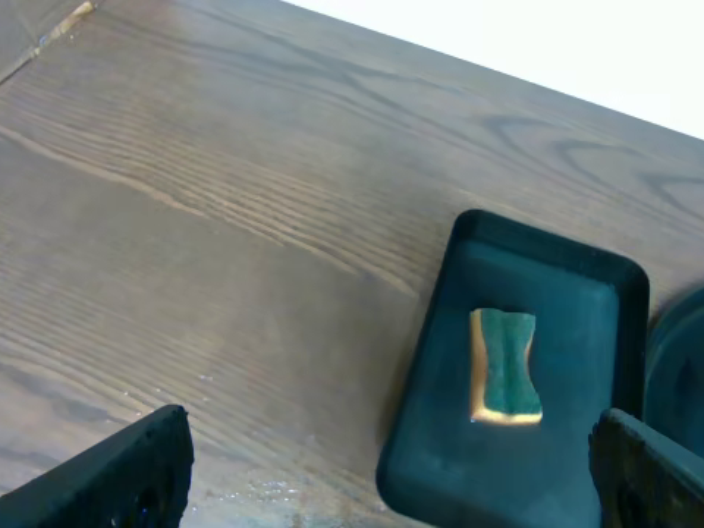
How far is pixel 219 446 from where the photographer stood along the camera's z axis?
1.230ft

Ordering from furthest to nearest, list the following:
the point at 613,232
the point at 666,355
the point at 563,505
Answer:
1. the point at 613,232
2. the point at 666,355
3. the point at 563,505

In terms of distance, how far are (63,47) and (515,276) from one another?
1.914ft

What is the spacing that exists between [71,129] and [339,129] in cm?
28.3

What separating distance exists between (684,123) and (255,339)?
1.855 feet

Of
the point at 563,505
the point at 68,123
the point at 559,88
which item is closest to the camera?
the point at 563,505

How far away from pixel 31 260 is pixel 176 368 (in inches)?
6.87

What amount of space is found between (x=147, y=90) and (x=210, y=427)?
39.1 cm

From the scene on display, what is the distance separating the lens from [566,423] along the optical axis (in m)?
0.38

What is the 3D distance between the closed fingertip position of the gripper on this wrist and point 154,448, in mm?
42

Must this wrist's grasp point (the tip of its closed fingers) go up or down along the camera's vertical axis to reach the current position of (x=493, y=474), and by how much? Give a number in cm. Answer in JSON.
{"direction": "down", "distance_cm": 13.1}

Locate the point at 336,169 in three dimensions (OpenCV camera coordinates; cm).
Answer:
(-1.5, -10.1, 51.3)

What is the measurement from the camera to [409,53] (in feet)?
2.00

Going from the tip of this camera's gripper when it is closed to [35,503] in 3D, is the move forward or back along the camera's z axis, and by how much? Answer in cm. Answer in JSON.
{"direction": "back", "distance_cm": 3.3}

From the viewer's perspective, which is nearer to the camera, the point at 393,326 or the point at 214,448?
the point at 214,448

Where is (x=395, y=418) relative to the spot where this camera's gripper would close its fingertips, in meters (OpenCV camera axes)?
(0.028, 0.091, 0.289)

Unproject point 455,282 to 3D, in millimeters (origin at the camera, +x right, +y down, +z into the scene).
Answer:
(99, 17, 447)

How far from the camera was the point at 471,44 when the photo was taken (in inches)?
23.27

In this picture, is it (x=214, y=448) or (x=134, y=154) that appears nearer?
(x=214, y=448)

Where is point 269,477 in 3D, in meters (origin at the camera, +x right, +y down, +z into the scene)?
(-0.061, 0.161, 0.365)

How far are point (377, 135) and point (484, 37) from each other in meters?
0.20

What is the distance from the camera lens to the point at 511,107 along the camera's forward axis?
56.9 cm

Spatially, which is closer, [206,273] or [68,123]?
[206,273]

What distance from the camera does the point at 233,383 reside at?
1.310ft

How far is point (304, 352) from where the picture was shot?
41.3 centimetres

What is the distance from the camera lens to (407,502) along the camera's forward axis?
13.92 inches

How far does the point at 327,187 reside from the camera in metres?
0.50
